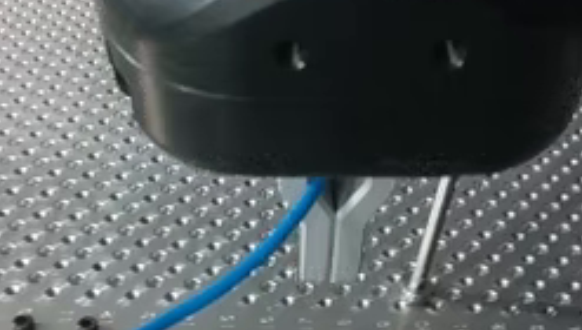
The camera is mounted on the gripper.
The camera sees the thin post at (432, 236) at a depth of 0.355 m.
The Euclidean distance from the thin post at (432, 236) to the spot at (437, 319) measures 0.046 m.
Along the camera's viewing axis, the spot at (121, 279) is 0.373 m out.
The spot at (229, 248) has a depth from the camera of 0.396 m.
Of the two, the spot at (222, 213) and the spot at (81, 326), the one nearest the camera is the spot at (81, 326).
